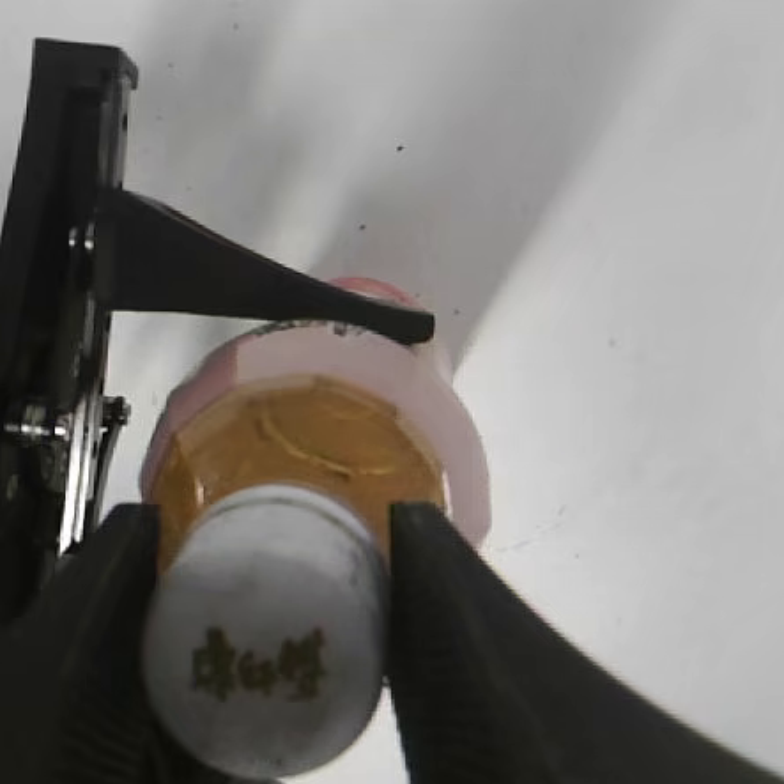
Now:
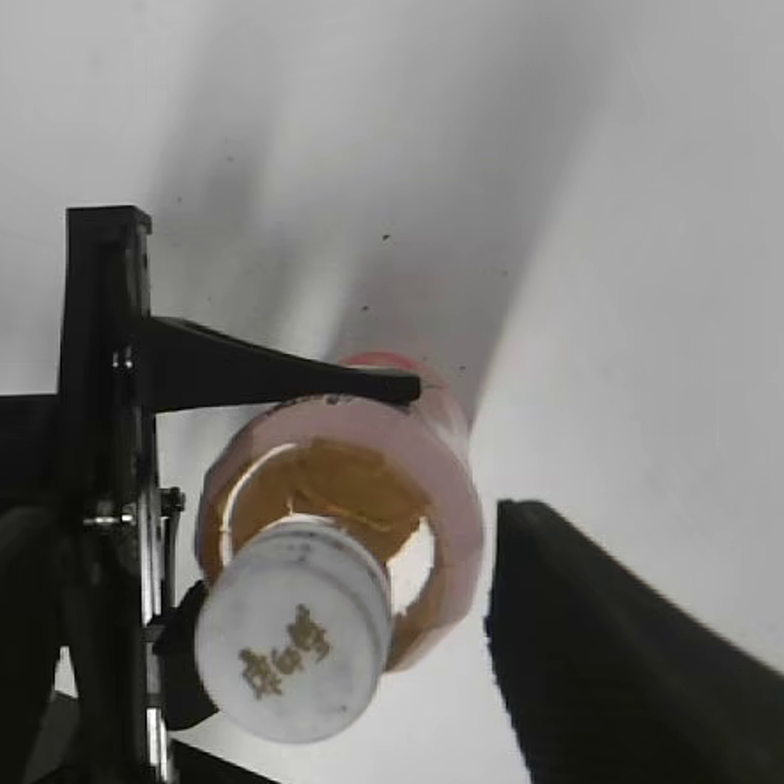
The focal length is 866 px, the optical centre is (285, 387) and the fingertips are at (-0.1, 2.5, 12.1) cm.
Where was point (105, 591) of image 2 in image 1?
[19, 507]
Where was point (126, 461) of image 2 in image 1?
[68, 360]
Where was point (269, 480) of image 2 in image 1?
[252, 419]
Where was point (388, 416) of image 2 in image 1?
[400, 359]
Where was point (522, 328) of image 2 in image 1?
[529, 278]
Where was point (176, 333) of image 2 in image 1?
[152, 216]
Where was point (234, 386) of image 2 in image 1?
[216, 294]
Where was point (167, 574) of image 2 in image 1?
[96, 493]
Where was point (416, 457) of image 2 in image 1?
[430, 411]
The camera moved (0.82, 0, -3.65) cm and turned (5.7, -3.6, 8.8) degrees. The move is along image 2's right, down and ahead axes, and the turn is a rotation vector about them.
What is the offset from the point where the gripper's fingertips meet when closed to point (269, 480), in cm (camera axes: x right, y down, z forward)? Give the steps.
In image 1: (252, 419)
Lens distortion: small
Corrected for the turn = (252, 419) rotated by (-5.7, 3.6, -8.8) degrees = (318, 506)
Shift in x = 318 − 269 = 49 px
Pixels from centre = 318 − 285 = 33 px
Depth = (focal length × move right − pixels from centre × move ahead) / shift = (866 × 0.82 − 33 × (-3.65)) / 49 = (710.12 − (-120.45)) / 49 = 830.57 / 49 = 17.0 cm
Right of the camera = (x − centre x) × depth / focal length = (269 − 285) × 17.0 / 866 = -0.3 cm
Down from the camera = (y − centre y) × depth / focal length = (480 − 387) × 17.0 / 866 = 1.8 cm
Offset = (right, down, depth) − fingertips = (-0.3, 1.8, 17.0) − (-0.1, 2.5, 12.1) = (-0.2, -0.7, 4.9) cm
Is that point where the fingertips would close? no
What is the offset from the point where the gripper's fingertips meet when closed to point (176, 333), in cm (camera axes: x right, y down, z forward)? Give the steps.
In image 1: (152, 216)
Lens distortion: small, but there's too little parallax to triangulate reliably
Estimated depth ≈ 20.9 cm
Right of the camera = (x − centre x) × depth / focal length = (176 − 285) × 20.9 / 866 = -2.6 cm
Down from the camera = (y − centre y) × depth / focal length = (333 − 387) × 20.9 / 866 = -1.3 cm
Offset = (right, down, depth) − fingertips = (-2.6, -1.3, 20.9) − (-0.1, 2.5, 12.1) = (-2.5, -3.8, 8.8) cm
Is that point where the fingertips would close? no
